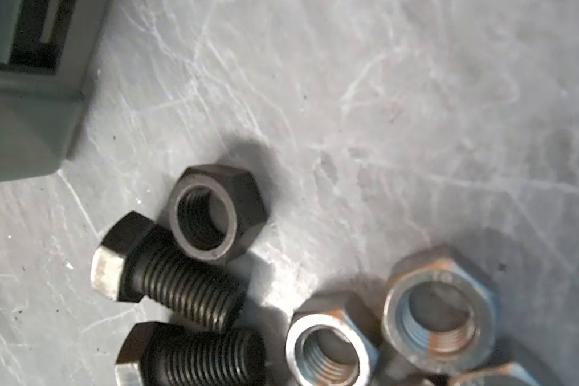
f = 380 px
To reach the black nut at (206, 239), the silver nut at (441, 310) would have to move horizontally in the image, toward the left.
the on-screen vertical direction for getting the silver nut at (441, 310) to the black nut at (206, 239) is up
